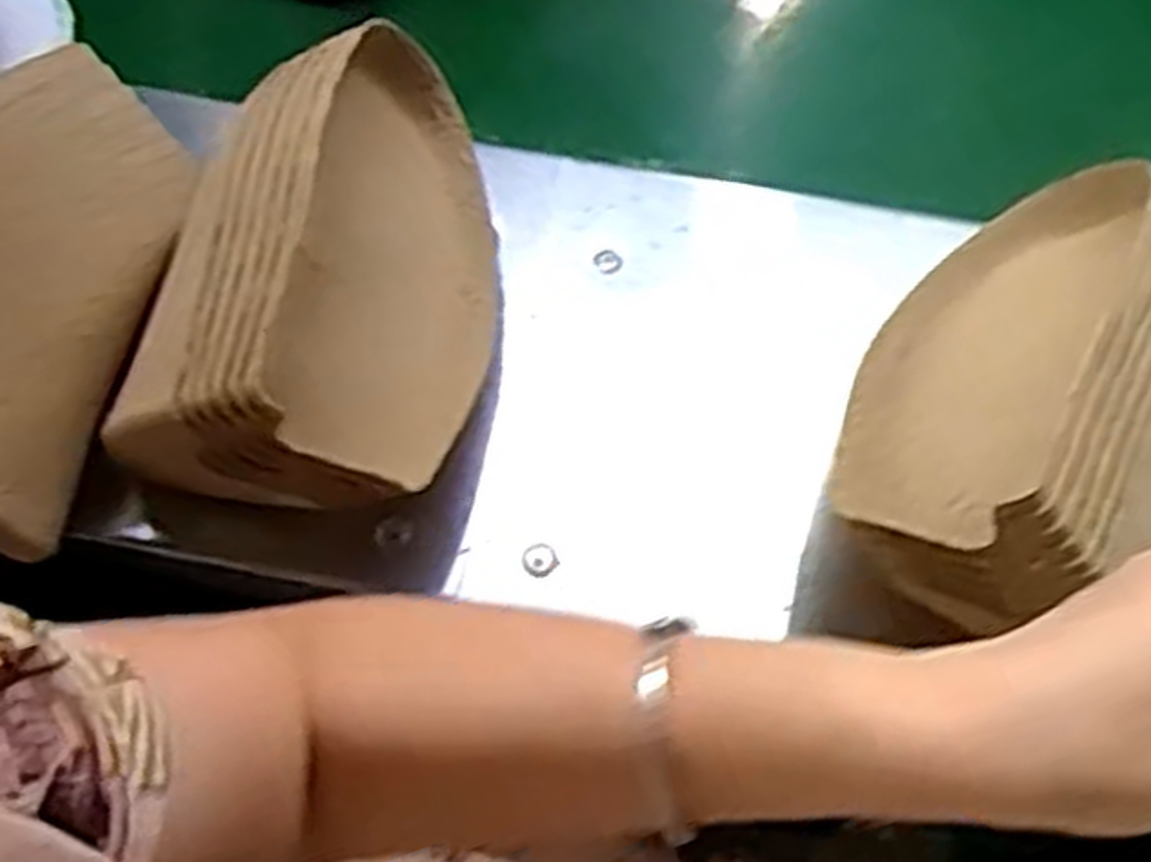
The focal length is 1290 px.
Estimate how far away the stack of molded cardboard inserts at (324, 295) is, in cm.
54.8
